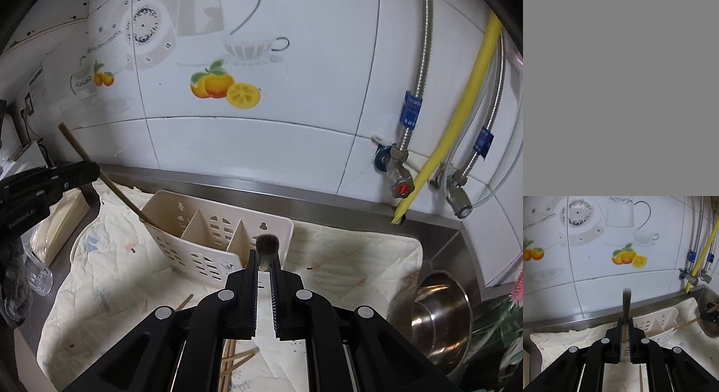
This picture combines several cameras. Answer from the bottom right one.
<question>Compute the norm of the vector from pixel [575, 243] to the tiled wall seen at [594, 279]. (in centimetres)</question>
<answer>Just about 10.3 centimetres.</answer>
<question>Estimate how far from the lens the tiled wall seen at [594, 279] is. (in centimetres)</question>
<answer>25.8 centimetres or so.</answer>
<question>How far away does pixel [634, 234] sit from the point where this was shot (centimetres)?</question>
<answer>22.3 centimetres or so.</answer>
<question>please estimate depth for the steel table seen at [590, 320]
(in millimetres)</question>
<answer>I'd estimate 291 millimetres.</answer>
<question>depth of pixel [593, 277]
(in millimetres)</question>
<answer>I'd say 254 millimetres.</answer>
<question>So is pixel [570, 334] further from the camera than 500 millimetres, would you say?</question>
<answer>No.</answer>
